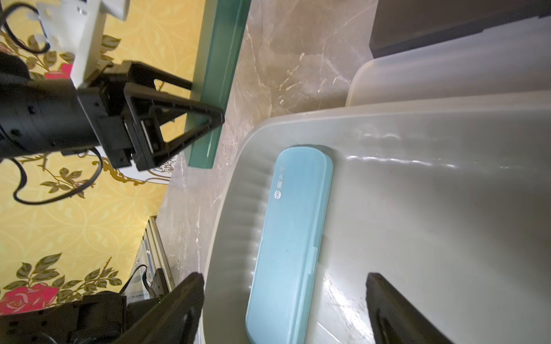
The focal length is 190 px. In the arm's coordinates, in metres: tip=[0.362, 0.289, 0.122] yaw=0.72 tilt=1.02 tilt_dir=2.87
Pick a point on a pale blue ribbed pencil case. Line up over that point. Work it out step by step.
Pale blue ribbed pencil case: pixel (278, 310)
Spot straight below the gripper: (365, 265)
Offset right in the picture ≈ -0.093 m
Offset up in the picture ≈ -0.046 m
Picture right, in the arm's axes = (cos(yaw), sin(yaw)) = (cos(0.72), sin(0.72)) = (0.752, 0.659)
Picture up, in the arm's axes = (-sin(yaw), cos(yaw)) = (-0.659, 0.752)
Move = offset right × picture right + offset up × picture up = -0.093 × (0.752, 0.659) + (-0.046) × (-0.659, 0.752) = (-0.040, -0.096) m
New position = tip + move = (0.362, 0.289) + (-0.040, -0.096) = (0.322, 0.193) m
Distance to move = √((-0.040)² + (-0.096)²) = 0.104 m
Lined up before the move (within 0.02 m)? 0.104 ≥ 0.02, so no
